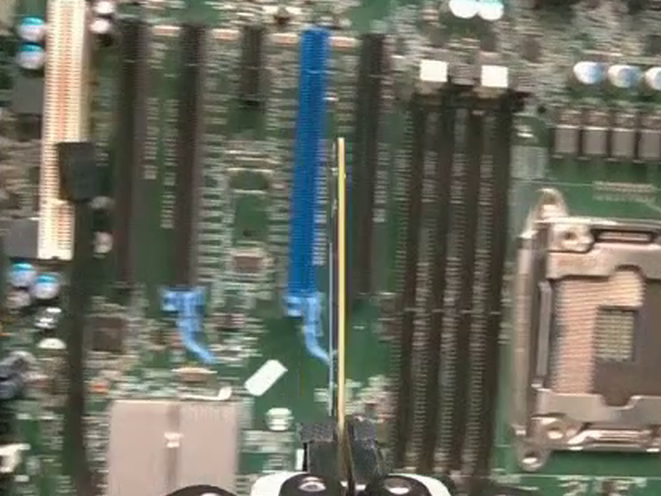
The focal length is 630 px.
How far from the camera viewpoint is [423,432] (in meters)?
0.229

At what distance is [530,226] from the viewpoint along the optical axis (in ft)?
0.753

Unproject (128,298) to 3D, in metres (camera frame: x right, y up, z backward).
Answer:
(-0.071, -0.018, -0.219)

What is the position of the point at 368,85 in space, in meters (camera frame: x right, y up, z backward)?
(0.013, 0.056, -0.215)

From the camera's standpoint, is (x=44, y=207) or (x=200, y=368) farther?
(x=200, y=368)

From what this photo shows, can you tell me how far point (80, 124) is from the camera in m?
0.203

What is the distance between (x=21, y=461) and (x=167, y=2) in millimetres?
170

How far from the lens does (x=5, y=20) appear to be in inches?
7.98

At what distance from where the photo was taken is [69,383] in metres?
0.215

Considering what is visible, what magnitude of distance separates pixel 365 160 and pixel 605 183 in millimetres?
89

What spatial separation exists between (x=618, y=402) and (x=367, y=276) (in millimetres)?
104

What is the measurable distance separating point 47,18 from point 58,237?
0.076 meters

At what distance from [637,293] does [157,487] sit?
184mm

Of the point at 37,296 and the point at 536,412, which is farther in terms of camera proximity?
the point at 536,412

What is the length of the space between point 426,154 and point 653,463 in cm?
14.4

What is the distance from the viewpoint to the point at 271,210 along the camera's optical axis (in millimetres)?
221

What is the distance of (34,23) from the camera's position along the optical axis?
0.201 metres

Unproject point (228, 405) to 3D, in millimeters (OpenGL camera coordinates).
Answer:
(-36, -55, -220)

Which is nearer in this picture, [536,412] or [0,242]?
[0,242]

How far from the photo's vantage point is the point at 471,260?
0.745 ft

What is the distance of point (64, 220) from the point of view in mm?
200
